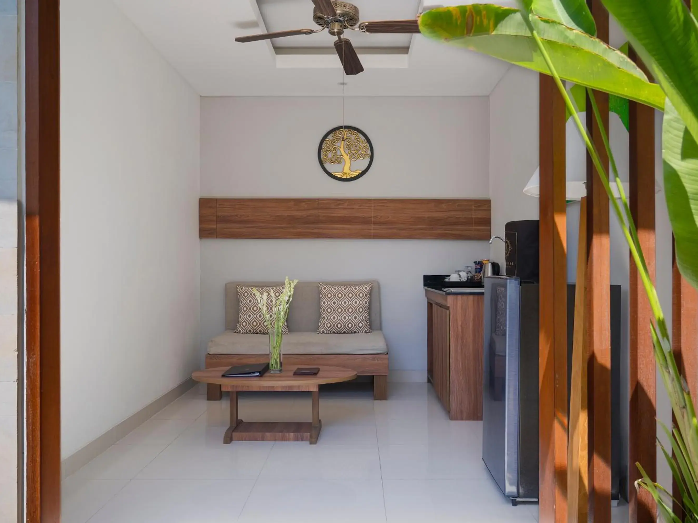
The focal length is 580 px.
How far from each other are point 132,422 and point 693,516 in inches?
142

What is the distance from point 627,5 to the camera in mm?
705

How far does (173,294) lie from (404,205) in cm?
237

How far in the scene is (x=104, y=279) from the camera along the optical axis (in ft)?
11.8

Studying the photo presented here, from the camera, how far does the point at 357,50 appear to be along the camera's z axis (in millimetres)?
4993

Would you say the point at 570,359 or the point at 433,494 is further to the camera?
the point at 433,494

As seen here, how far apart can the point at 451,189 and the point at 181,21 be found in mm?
3011

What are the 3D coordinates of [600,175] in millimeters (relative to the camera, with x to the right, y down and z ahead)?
(423, -144, 979)

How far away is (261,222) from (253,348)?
1.39 metres

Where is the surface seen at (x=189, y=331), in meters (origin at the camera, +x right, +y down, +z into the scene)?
(-1.51, 0.66, 5.49)

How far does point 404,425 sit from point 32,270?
288cm

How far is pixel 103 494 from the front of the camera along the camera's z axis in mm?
2789

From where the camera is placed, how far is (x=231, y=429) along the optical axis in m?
3.74

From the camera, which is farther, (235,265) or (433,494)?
(235,265)

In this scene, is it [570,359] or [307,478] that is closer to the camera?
[570,359]

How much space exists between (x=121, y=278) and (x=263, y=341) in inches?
60.7

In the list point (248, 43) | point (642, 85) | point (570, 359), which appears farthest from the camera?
point (248, 43)

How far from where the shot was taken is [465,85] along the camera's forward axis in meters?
5.50

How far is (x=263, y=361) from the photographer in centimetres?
498

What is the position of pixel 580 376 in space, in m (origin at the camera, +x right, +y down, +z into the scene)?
(0.58, 0.29, 1.45)

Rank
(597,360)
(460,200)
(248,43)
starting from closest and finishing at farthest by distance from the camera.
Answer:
(597,360), (248,43), (460,200)

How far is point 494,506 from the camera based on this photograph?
265 cm

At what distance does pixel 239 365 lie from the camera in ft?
13.2
